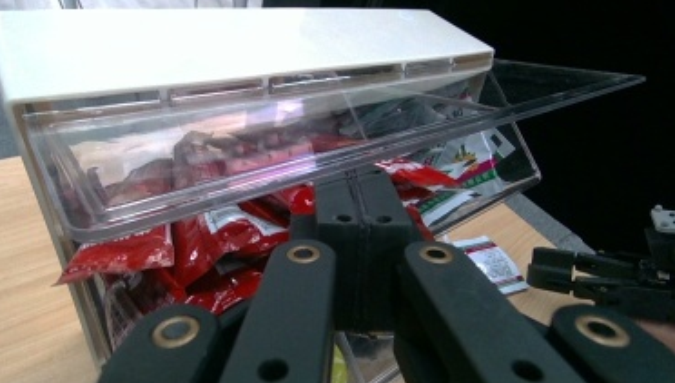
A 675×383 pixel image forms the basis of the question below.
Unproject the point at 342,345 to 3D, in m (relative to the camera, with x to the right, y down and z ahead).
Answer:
(0.003, 0.102, 0.257)

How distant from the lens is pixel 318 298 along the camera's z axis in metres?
0.064

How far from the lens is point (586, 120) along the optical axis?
109.8 centimetres

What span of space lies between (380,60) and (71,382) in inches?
12.21

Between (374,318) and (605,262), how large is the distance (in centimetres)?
41.8

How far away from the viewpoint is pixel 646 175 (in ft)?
3.383

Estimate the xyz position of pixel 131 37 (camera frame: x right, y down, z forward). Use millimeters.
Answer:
(-85, -63, 159)

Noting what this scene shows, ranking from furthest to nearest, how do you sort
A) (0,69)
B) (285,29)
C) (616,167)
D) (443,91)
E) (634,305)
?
(616,167)
(634,305)
(443,91)
(285,29)
(0,69)

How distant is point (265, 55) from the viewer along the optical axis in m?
0.180

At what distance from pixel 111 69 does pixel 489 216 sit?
0.520 m

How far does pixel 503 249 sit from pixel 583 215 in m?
0.838

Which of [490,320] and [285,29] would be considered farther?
[285,29]

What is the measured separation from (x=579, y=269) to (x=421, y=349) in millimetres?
429

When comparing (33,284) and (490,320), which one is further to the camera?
(33,284)

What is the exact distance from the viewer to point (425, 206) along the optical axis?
0.715 ft

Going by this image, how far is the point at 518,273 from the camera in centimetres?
49.0

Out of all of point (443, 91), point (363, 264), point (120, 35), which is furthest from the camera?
point (443, 91)

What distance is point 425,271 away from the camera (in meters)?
0.073

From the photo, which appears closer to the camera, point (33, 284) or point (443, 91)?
point (443, 91)

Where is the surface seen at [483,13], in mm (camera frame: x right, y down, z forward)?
(444, -542, 1227)

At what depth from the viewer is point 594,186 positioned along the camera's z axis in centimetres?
113.7

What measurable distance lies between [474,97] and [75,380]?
1.153 feet

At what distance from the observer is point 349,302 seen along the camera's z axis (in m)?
0.092
